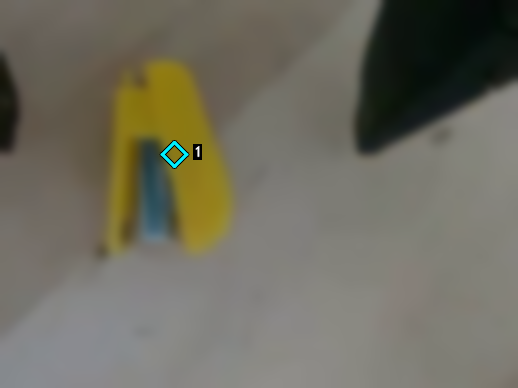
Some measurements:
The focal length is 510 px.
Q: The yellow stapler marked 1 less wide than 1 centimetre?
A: no
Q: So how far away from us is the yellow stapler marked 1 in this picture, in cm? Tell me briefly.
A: The distance from the camera to the yellow stapler marked 1 is 9.9 centimetres.
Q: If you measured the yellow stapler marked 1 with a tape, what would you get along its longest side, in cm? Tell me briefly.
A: The longest visible dimension of the yellow stapler marked 1 is 3.5 centimetres.
